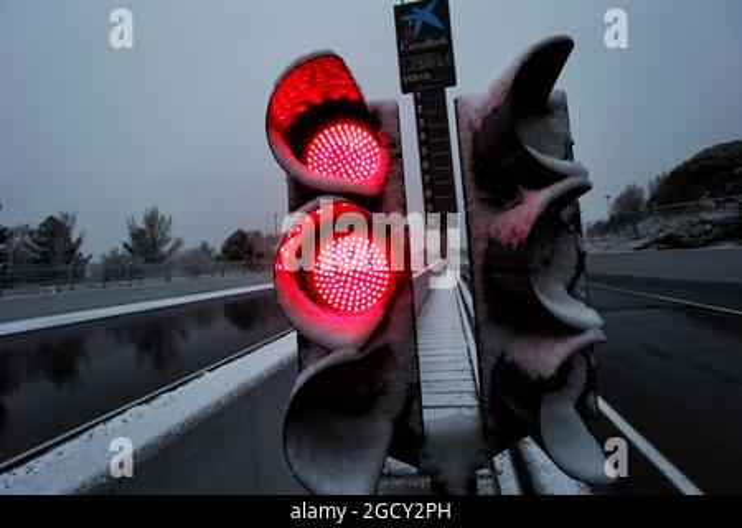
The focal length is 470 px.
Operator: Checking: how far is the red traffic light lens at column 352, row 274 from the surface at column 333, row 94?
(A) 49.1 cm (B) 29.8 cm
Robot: (A) 49.1 cm
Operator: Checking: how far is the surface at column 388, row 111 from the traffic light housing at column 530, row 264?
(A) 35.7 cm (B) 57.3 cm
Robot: (B) 57.3 cm
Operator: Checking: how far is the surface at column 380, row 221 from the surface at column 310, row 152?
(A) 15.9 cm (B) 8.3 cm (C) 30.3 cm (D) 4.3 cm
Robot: (C) 30.3 cm
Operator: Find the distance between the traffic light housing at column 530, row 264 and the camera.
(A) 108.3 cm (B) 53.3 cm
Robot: (A) 108.3 cm
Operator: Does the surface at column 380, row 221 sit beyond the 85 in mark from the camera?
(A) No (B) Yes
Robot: (A) No
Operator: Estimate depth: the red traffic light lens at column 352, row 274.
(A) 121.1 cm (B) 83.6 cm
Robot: (A) 121.1 cm
